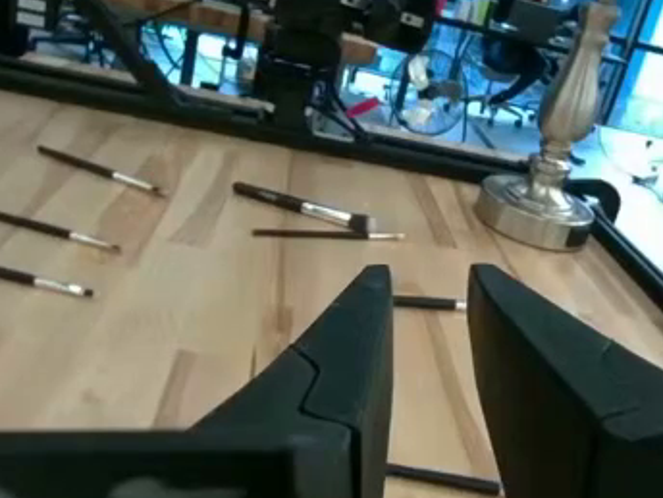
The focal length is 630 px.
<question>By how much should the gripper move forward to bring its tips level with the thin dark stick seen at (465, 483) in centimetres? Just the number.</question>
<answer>14.8</answer>
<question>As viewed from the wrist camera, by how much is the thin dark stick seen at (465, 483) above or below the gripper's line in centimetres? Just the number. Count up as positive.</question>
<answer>-19.6</answer>
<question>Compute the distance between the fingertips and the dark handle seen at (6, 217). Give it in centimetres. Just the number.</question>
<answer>44.2</answer>
